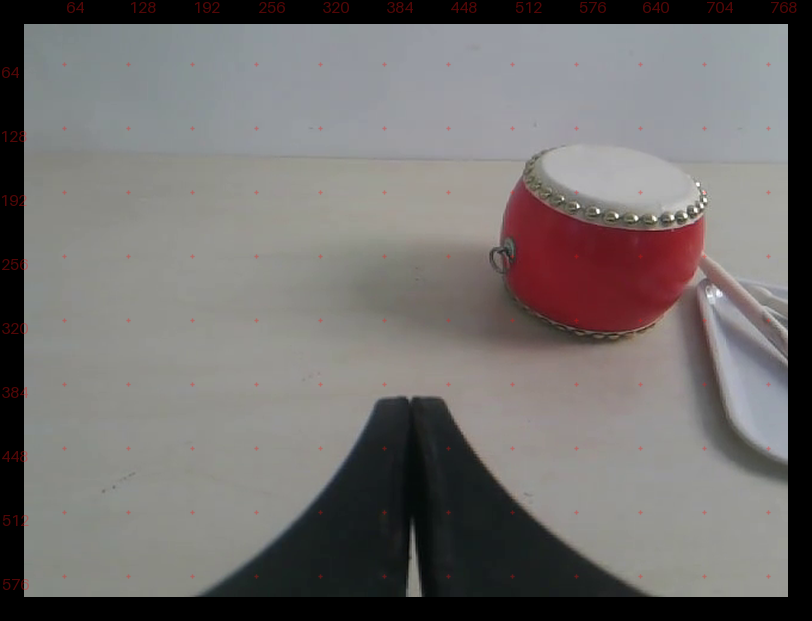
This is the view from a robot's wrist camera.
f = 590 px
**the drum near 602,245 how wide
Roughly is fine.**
5 inches

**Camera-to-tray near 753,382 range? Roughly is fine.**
16 inches

